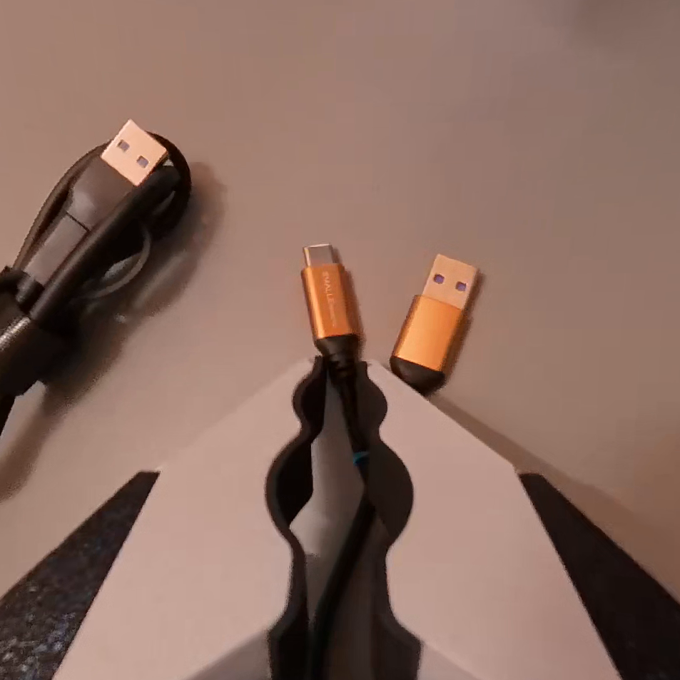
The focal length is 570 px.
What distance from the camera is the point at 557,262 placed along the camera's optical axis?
15.4 centimetres

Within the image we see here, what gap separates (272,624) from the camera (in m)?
0.066

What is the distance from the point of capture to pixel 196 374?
16.3cm

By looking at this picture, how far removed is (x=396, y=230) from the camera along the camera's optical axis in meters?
0.164

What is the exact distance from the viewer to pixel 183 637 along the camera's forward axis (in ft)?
0.213

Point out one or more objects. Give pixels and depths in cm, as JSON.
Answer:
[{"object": "grey table", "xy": [400, 1], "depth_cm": 18.4}, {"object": "orange USB-C plug", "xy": [328, 294], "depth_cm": 15.3}]

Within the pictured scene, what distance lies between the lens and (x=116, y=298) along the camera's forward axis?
17.5 centimetres

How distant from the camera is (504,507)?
8.6cm

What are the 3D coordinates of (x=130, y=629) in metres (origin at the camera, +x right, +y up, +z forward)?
(-0.026, -0.036, 0.066)

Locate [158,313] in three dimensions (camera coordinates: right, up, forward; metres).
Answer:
(-0.053, 0.006, 0.171)

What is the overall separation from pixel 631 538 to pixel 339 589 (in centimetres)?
7.2

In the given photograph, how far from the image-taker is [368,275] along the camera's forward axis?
0.532 feet
